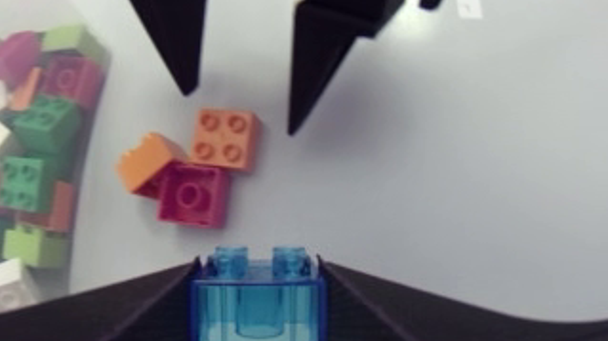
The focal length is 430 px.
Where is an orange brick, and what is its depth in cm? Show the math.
Position in the image: (225, 130)
Edges: (195, 133), (256, 143)
Apparent size = sqrt((256 - 195)^2 + (143 - 133)^2) = 62 px
Actual size ≈ 3.4 cm
Distance = focal length * actual size / apparent size = 430 * 3.4 / 62 = 23.6 cm
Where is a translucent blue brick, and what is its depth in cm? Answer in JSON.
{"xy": [256, 298], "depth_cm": 9.6}
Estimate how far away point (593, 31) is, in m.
0.203
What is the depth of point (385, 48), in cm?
23.8
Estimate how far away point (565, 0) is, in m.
0.212
